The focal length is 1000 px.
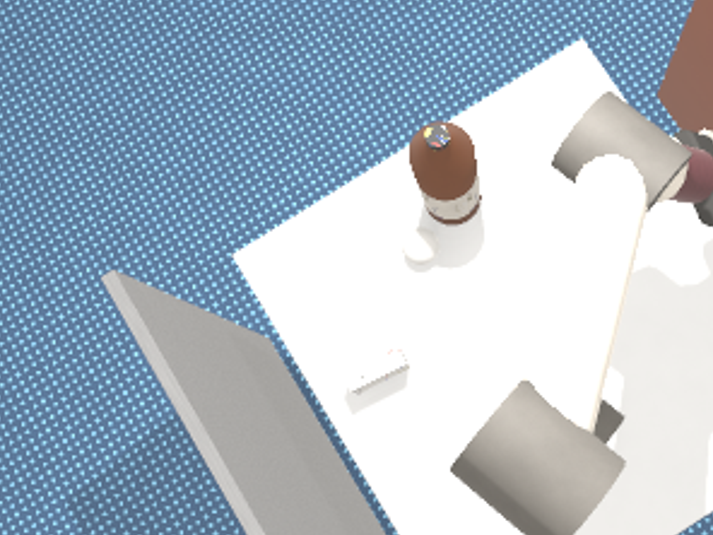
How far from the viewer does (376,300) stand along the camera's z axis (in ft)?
4.983

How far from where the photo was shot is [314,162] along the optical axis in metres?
2.286

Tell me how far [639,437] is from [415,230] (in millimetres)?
449

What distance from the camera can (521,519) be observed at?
0.834 m

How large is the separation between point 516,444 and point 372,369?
0.616m

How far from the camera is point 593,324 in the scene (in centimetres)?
91.1

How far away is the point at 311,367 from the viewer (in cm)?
151.6

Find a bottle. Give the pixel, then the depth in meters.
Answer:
[446, 172], 1.275 meters

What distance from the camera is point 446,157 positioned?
1256mm

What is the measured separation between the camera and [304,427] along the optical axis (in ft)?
6.520

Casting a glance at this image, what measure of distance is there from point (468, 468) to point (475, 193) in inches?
25.50

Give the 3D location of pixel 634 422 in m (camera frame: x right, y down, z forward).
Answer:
(0.407, 0.228, 1.426)

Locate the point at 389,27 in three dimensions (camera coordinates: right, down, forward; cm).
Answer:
(7.7, -55.3, 231.7)

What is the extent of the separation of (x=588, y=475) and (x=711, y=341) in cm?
70.1

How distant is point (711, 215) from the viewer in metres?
1.151
